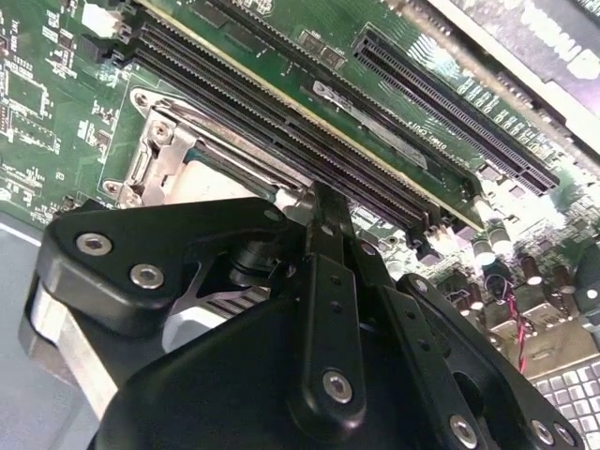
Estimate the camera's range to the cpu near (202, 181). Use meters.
The camera is 0.164 meters from the cpu near (202, 181).
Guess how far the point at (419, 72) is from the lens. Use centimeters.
I'd say 12.0 centimeters.
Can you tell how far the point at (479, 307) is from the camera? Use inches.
Roughly 7.2 inches.
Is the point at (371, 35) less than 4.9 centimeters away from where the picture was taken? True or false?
False.
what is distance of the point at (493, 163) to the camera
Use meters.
Roughly 0.134 meters.
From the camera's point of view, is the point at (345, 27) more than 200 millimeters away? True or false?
False.
